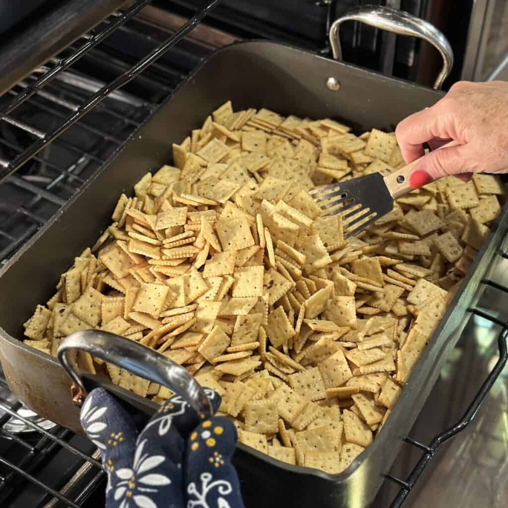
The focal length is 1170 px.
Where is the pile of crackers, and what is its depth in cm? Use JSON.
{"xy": [277, 280], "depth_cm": 100.5}
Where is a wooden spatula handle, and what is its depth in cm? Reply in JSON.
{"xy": [403, 176], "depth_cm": 103.6}
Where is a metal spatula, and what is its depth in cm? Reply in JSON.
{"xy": [364, 196], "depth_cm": 106.3}
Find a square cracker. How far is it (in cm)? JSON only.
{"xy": [319, 440], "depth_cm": 93.2}
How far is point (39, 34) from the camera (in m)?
0.93
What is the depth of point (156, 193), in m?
1.09
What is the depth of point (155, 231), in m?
1.02
